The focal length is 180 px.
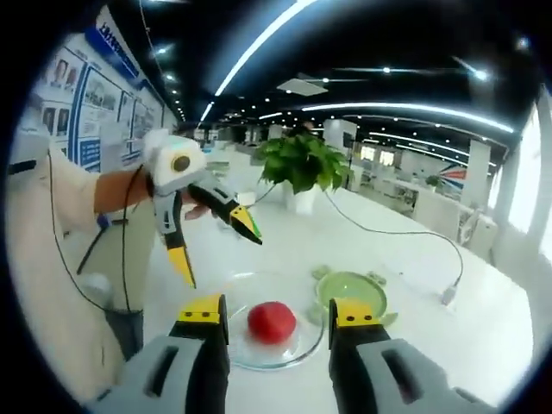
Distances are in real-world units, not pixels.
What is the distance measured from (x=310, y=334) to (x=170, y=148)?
1.074 ft

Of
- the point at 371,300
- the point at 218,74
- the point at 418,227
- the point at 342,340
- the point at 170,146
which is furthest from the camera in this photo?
the point at 218,74

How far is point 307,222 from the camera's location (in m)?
0.66

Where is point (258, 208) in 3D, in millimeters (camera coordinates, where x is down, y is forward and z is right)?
(-20, 727, -116)

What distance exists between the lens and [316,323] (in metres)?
0.26

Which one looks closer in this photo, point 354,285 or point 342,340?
point 342,340

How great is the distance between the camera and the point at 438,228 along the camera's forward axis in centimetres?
103.4

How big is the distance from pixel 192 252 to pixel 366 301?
0.41 metres

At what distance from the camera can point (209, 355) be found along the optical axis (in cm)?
5.0

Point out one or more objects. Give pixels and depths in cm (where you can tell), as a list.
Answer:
- red tomato (272, 321): 21.0 cm
- white tabletop (483, 328)
- round clear glass container (274, 355)

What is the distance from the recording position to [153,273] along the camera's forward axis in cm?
29.2

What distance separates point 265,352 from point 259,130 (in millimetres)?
5732

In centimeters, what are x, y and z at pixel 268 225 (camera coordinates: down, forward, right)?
(4.0, 59.6, -6.1)

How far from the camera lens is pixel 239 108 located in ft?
15.96

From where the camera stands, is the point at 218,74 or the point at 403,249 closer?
the point at 403,249

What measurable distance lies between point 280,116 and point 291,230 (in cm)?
538.7

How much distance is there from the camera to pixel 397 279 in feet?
1.25

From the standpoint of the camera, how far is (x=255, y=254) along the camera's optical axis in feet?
1.42
